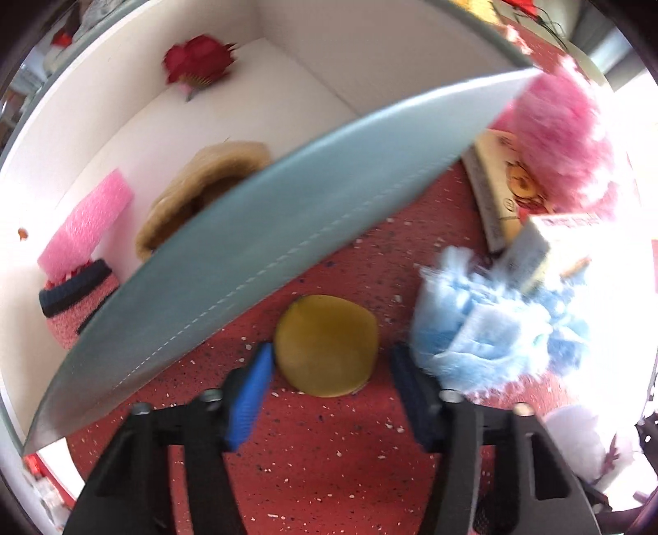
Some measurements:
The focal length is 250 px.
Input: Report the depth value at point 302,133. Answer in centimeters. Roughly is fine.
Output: 13 centimeters.
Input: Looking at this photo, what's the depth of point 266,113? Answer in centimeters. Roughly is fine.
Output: 13 centimeters.
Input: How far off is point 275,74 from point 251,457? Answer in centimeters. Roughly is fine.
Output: 25 centimeters.
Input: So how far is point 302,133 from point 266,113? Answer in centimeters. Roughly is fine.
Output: 3 centimeters.
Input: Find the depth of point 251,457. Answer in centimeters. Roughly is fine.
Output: 12 centimeters.
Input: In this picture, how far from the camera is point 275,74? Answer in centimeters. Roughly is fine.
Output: 13 centimeters.
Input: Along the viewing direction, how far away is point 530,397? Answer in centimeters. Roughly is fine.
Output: 12 centimeters.
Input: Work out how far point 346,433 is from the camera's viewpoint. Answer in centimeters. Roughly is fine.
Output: 12 centimeters.
